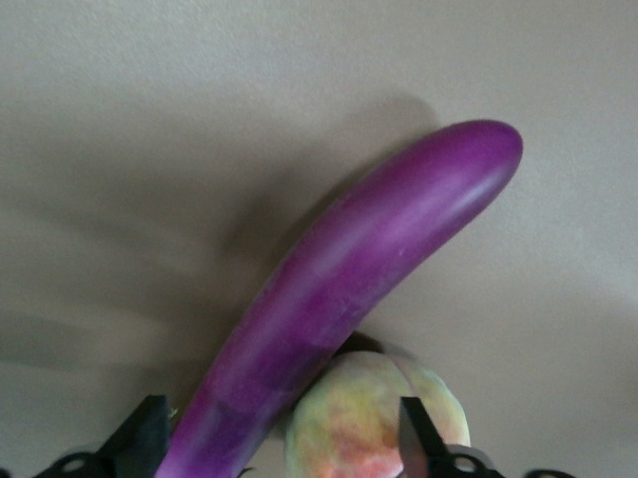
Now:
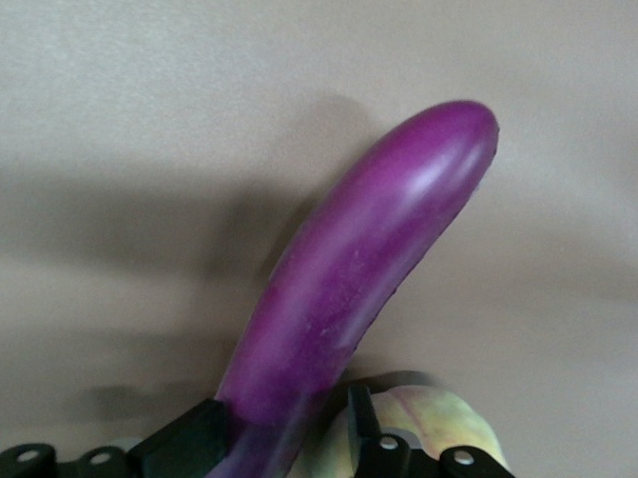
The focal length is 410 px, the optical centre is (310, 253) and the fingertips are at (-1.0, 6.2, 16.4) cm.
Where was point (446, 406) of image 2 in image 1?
[430, 376]
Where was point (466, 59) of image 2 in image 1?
[526, 70]
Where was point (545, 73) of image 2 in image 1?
[594, 101]
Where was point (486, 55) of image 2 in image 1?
[545, 71]
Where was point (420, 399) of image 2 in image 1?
[408, 363]
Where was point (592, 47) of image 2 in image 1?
out of view
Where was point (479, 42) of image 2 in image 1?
[542, 57]
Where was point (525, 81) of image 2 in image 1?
[574, 105]
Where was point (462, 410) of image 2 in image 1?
[442, 383]
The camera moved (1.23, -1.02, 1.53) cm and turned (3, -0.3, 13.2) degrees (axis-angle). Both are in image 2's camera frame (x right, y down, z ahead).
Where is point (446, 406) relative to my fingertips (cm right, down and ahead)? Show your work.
Same point in image 1: (430, 376)
Lens distortion: small
Corrected for the turn = (430, 376) rotated by (-3, 0.3, -13.2) degrees = (462, 368)
Disparity in y = 368 - 406 = -38 px
Pixels from centre = 368 - 253 = 115 px
Depth = (focal length · move down - pixels from centre · move ahead) / disparity = (410 · (-1.02) - 115 · 1.53) / (-38) = (-418.2 - 175.95) / (-38) = -594.15 / (-38) = 15.6 cm
Right of the camera = (x - centre x) · depth / focal length = (446 - 310) · 15.6 / 410 = 5.2 cm
Down from the camera = (y - centre y) · depth / focal length = (406 - 253) · 15.6 / 410 = 5.8 cm
From the fingertips = (right, down, depth) - fingertips = (5.2, 5.8, 15.6) - (-1.0, 6.2, 16.4) = (6.2, -0.4, -0.8) cm
Between the fingers? no
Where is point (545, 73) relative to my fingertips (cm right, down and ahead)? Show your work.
Same point in image 1: (594, 101)
Lens distortion: small
Corrected for the turn = (594, 101) rotated by (-3, 0.3, -13.2) degrees = (552, 65)
Disparity in y = 65 - 73 = -8 px, too small to triangulate
Estimated depth ≈ 18.1 cm
Right of the camera ≈ 10.5 cm
Down from the camera ≈ -8.1 cm
From the fingertips = (right, down, depth) - fingertips = (10.5, -8.1, 18.1) - (-1.0, 6.2, 16.4) = (11.5, -14.3, 1.7) cm
Between the fingers? no
